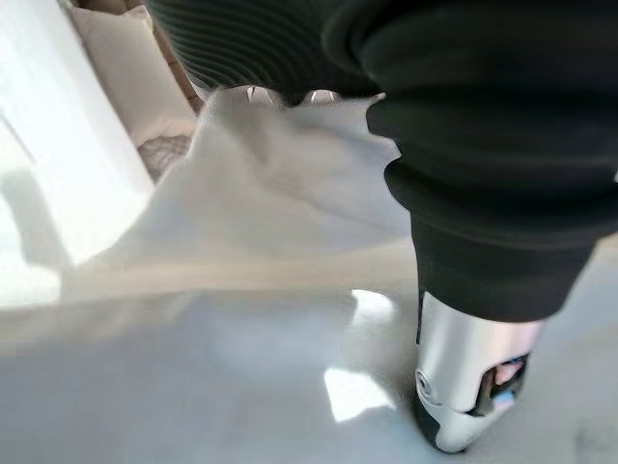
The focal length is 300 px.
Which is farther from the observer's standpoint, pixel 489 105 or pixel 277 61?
pixel 277 61

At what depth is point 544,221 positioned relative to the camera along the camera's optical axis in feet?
0.203

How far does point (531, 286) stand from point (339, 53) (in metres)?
0.074

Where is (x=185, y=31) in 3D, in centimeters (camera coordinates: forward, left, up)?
(10.9, 4.6, 7.8)

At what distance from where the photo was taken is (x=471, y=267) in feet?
0.260

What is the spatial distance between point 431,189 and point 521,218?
0.064 feet

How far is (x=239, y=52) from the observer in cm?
11.1

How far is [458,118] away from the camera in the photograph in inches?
2.26

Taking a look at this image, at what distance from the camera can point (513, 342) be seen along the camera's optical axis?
3.39 inches

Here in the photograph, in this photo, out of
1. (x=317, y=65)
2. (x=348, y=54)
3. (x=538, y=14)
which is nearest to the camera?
(x=538, y=14)

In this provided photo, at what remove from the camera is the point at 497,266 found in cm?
7.6

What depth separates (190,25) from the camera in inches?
4.17

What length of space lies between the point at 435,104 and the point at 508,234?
1.23 inches

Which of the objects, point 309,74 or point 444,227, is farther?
point 309,74

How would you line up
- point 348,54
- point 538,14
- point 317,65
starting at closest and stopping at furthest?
point 538,14 < point 348,54 < point 317,65

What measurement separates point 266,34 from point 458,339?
117 mm

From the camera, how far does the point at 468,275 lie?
81 millimetres

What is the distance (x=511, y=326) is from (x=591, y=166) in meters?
0.046

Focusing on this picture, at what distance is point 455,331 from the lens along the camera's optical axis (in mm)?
90

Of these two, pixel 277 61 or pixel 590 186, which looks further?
pixel 277 61

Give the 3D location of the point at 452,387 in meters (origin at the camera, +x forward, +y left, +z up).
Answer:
(0.096, -0.043, -0.044)

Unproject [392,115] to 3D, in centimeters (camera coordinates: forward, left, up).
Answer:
(6.9, -1.8, 3.0)
